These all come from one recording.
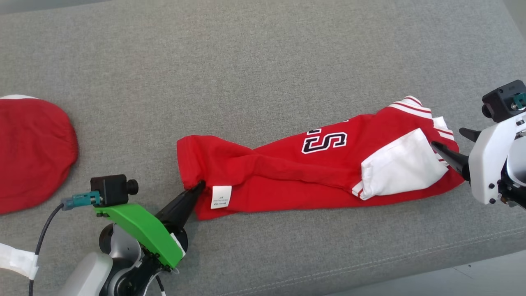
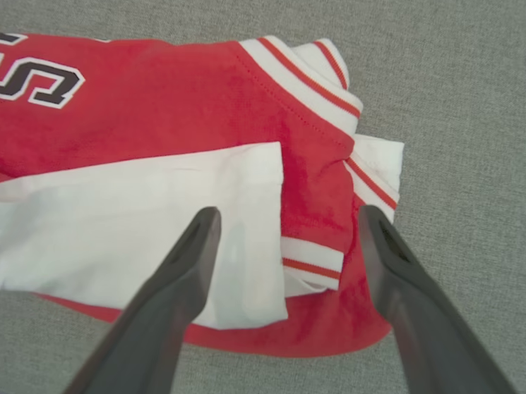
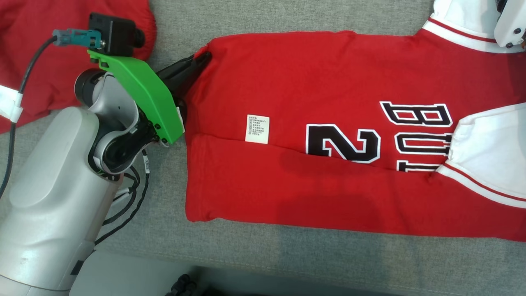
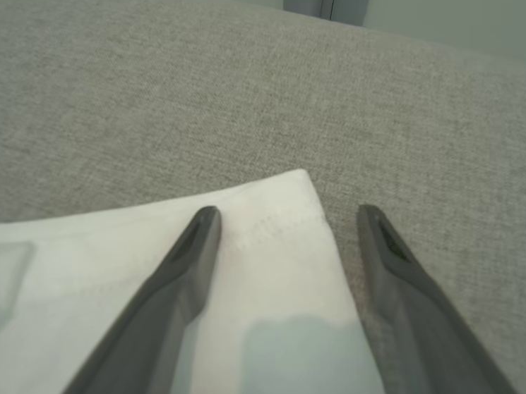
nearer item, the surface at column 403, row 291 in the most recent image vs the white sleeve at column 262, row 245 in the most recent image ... the surface at column 403, row 291 in the most recent image
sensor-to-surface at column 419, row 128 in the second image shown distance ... 0.183m
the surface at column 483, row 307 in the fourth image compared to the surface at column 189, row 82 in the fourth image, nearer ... the surface at column 483, row 307 in the fourth image
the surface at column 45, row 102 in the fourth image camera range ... 0.116m
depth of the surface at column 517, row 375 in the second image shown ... 0.183m
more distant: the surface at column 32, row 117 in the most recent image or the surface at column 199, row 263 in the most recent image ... the surface at column 32, row 117 in the most recent image
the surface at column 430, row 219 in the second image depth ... 0.182m
